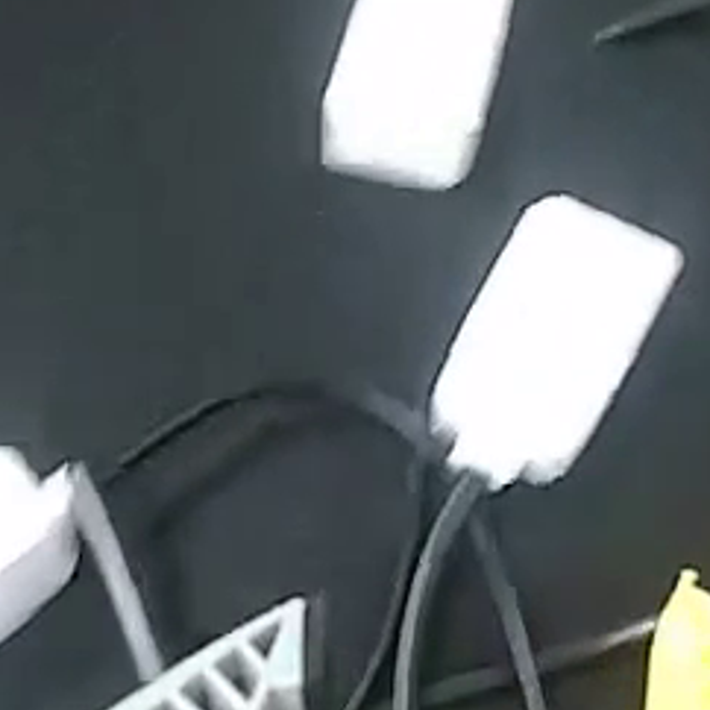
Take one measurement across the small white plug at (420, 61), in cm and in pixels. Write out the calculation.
True span: about 3.2 cm
Edge pixels: (341, 41), (494, 81)
Span in the image = sqrt((494 - 341)^2 + (81 - 41)^2) = 158 px
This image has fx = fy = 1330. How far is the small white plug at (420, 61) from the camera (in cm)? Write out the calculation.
Depth = focal length * true span / span in the image = 1330 * 3.2 / 158 = 26.9 cm
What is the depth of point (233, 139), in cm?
28.6
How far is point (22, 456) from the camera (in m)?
0.254
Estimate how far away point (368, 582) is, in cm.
24.8
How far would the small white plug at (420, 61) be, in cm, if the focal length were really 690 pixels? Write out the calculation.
Depth = focal length * true span / span in the image = 690 * 3.2 / 158 = 14.0 cm
